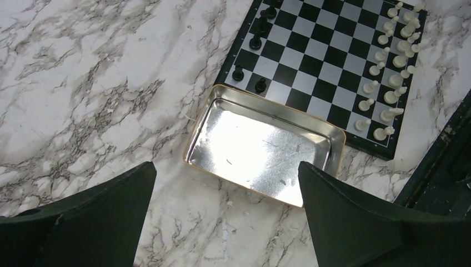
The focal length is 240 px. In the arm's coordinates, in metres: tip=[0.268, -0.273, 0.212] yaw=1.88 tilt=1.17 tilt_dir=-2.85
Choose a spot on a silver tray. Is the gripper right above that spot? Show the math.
Silver tray: pixel (250, 143)
Spot straight below the gripper: (226, 191)
Gap right in the picture ~ 0.036 m
Gap up in the picture ~ 0.068 m
Picture right, in the arm's axes = (cos(yaw), sin(yaw)) = (cos(1.88), sin(1.88)) = (-0.304, 0.953)
Picture up, in the arm's axes = (-sin(yaw), cos(yaw)) = (-0.953, -0.304)
Move = gap right * picture right + gap up * picture up = 0.036 * (-0.304, 0.953) + 0.068 * (-0.953, -0.304) = (-0.076, 0.014) m
New position = tip + move = (0.268, -0.273) + (-0.076, 0.014) = (0.192, -0.259) m
Distance to move = sqrt((-0.076)**2 + 0.014**2) = 0.077 m
Lined up (within 0.02 m)? 0.077 >= 0.02, so no
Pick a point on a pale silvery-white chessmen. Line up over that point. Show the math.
Pale silvery-white chessmen: pixel (381, 133)
Spot straight below the gripper: (226, 191)
Gap right in the picture ~ 0.226 m
Gap up in the picture ~ 0.080 m
Picture right, in the arm's axes = (cos(yaw), sin(yaw)) = (cos(1.88), sin(1.88)) = (-0.304, 0.953)
Picture up, in the arm's axes = (-sin(yaw), cos(yaw)) = (-0.953, -0.304)
Move = gap right * picture right + gap up * picture up = 0.226 * (-0.304, 0.953) + 0.080 * (-0.953, -0.304) = (-0.145, 0.191) m
New position = tip + move = (0.268, -0.273) + (-0.145, 0.191) = (0.123, -0.082) m
Distance to move = sqrt((-0.145)**2 + 0.191**2) = 0.240 m
Lined up before moving (within 0.02 m)? 0.240 >= 0.02, so no
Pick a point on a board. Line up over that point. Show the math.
Board: pixel (312, 60)
Spot straight below the gripper: (226, 191)
Gap right in the picture ~ 0.134 m
Gap up in the picture ~ 0.197 m
Picture right, in the arm's axes = (cos(yaw), sin(yaw)) = (cos(1.88), sin(1.88)) = (-0.304, 0.953)
Picture up, in the arm's axes = (-sin(yaw), cos(yaw)) = (-0.953, -0.304)
Move = gap right * picture right + gap up * picture up = 0.134 * (-0.304, 0.953) + 0.197 * (-0.953, -0.304) = (-0.228, 0.068) m
New position = tip + move = (0.268, -0.273) + (-0.228, 0.068) = (0.040, -0.205) m
Distance to move = sqrt((-0.228)**2 + 0.068**2) = 0.238 m
Lined up before moving (within 0.02 m)? 0.238 >= 0.02, so no
